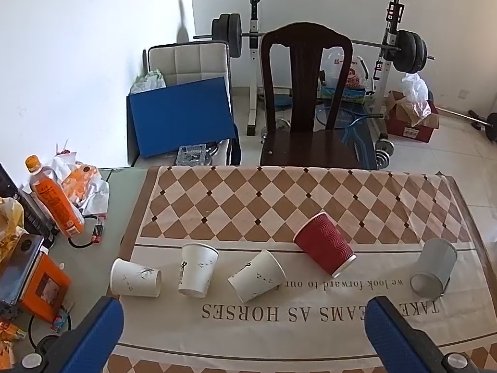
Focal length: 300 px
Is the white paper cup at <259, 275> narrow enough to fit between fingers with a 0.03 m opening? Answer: No.
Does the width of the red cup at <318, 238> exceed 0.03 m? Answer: Yes.
